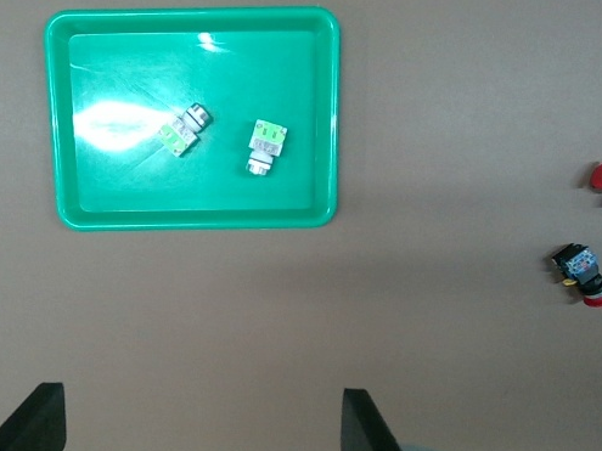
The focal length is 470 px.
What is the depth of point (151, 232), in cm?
59.7
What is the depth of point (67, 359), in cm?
62.5
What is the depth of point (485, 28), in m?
0.558
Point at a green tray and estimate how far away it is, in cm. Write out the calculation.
Pixel: (125, 71)
Opposite edges: (53, 121), (336, 116)
Apparent span = sqrt((336 - 53)^2 + (121 - 116)^2) = 283 px
True span ≈ 33.3 cm
Distance = focal length * true span / apparent span = 470 * 33.3 / 283 = 55.3 cm
